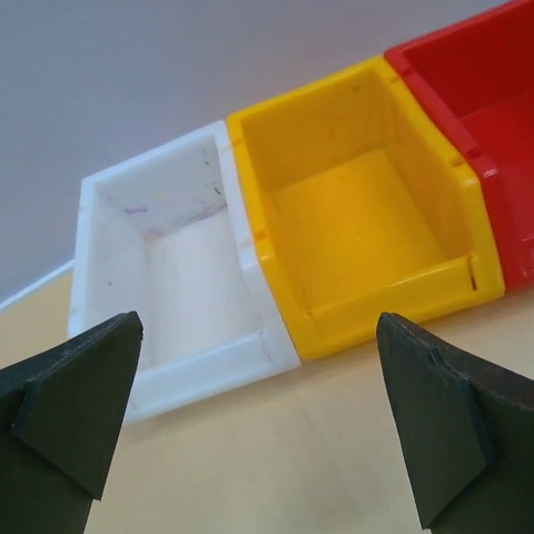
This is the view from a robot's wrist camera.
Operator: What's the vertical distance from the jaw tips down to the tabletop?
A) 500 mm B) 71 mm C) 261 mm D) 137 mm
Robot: D
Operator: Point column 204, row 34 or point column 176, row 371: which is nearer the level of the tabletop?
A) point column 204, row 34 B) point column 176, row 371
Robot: B
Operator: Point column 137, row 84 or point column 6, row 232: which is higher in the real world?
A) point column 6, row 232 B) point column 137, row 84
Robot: B
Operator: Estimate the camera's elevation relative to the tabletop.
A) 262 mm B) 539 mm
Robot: A
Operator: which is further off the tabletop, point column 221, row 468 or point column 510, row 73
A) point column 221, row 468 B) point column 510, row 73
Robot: B
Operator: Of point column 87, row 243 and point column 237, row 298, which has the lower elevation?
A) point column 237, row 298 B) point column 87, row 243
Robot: A
